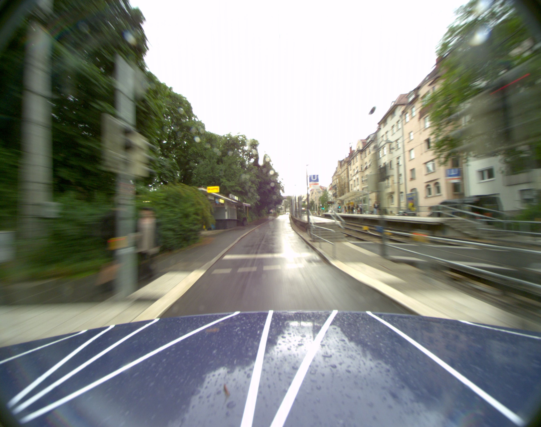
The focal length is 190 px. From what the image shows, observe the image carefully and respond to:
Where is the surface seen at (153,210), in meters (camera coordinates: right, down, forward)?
(-4.92, -0.20, 7.92)

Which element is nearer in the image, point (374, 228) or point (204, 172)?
point (374, 228)

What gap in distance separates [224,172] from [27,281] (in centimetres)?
2306

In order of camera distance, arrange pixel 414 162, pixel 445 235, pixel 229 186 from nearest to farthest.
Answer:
1. pixel 445 235
2. pixel 229 186
3. pixel 414 162

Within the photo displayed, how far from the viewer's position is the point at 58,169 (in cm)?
944

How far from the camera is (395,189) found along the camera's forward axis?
3674 cm

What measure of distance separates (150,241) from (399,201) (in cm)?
3512

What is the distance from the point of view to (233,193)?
70.1 feet

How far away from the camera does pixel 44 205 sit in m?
6.27

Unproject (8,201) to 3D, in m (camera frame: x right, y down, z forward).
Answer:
(-8.65, -0.47, 6.23)

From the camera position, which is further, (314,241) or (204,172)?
(204,172)

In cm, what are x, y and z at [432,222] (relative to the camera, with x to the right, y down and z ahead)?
(1048, 42, 1233)

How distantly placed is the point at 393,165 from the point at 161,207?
4154cm

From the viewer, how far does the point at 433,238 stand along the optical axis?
11425 mm

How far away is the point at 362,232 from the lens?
54.0 ft

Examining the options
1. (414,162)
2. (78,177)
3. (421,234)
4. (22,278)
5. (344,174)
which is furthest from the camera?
(344,174)

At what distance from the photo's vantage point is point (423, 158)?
2852 centimetres

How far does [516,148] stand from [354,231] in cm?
1661

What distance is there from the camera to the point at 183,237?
8.55 metres

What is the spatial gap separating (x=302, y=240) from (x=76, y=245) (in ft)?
31.2

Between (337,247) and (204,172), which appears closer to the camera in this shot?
(337,247)

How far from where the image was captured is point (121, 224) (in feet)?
10.8

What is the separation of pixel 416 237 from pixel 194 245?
1425cm
